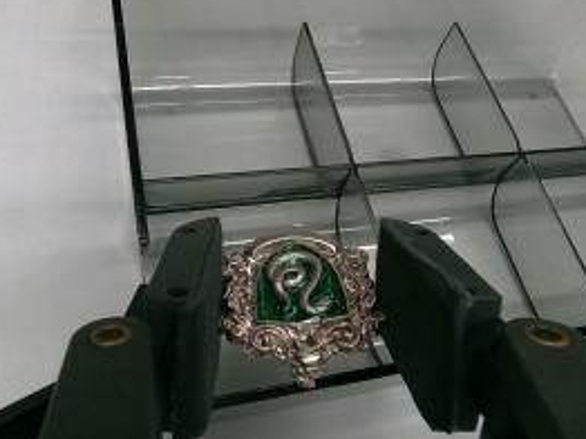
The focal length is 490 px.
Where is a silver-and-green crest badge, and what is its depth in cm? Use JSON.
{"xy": [300, 316], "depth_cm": 9.9}
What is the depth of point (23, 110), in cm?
16.0
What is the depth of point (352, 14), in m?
0.179
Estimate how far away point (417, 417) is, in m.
0.137
